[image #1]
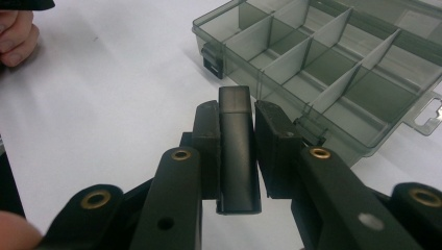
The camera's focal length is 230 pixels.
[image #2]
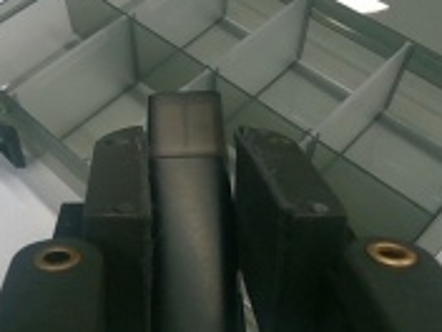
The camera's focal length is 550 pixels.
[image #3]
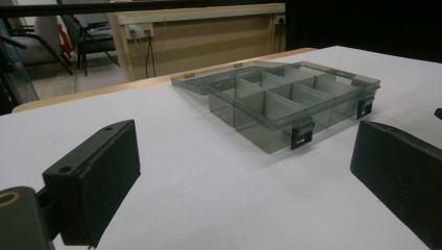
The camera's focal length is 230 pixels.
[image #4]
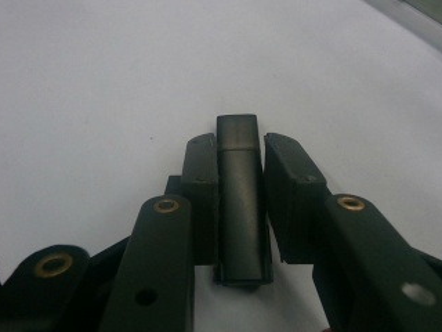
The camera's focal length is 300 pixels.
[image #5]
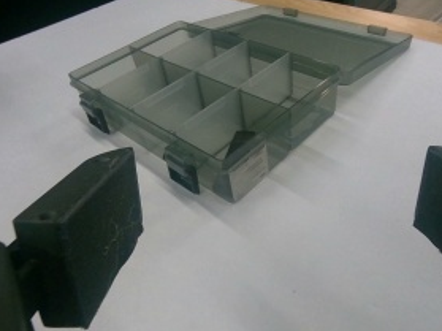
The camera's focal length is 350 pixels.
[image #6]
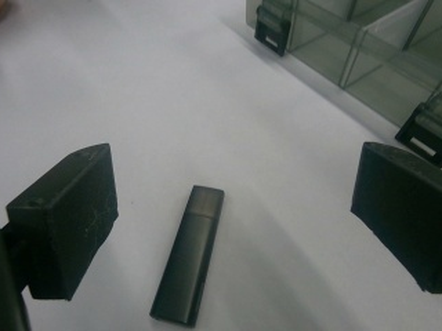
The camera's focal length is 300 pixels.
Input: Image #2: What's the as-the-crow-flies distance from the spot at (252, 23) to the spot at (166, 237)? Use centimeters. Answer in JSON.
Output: {"answer_cm": 20.7}
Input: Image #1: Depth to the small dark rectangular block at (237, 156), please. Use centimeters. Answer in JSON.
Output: {"answer_cm": 9.4}
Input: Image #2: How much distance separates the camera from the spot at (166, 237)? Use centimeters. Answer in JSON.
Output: {"answer_cm": 9.7}
